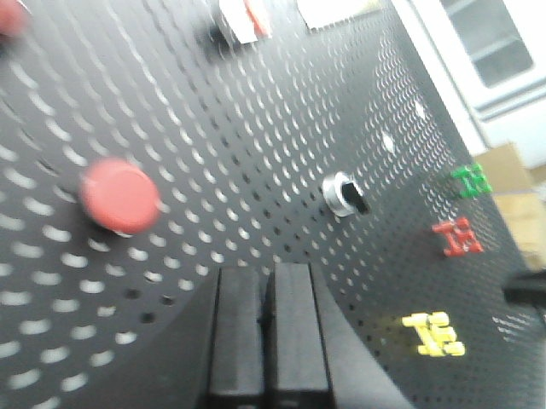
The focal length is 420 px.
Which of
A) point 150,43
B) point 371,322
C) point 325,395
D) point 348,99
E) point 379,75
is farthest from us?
point 379,75

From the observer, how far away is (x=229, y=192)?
0.277 m

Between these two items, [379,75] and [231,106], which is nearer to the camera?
[231,106]

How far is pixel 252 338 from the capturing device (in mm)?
80

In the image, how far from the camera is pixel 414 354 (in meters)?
0.386

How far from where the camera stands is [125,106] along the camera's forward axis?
0.236 m

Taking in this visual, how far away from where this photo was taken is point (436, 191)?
565 millimetres

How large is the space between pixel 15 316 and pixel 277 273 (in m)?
0.135

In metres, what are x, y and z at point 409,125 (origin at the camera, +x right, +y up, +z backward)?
(0.201, 0.086, -0.580)

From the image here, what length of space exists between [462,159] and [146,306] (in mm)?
627

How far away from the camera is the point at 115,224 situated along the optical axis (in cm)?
19.1

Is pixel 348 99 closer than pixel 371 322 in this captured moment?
No

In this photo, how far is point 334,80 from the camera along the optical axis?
0.448 metres

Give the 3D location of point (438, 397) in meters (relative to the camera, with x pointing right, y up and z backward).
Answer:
(0.162, -0.196, -0.394)

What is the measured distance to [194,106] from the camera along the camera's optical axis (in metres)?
0.276

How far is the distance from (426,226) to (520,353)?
0.799 feet

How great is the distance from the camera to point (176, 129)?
258 millimetres

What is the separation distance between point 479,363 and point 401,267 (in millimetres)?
165

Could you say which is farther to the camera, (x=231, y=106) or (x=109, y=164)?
(x=231, y=106)

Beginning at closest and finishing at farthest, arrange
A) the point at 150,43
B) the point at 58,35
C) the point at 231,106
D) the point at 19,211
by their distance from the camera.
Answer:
the point at 19,211, the point at 58,35, the point at 150,43, the point at 231,106

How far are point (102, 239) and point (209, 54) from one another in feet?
0.521

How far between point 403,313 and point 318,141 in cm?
18.0

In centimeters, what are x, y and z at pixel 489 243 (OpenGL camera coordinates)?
(33.7, -8.3, -63.3)
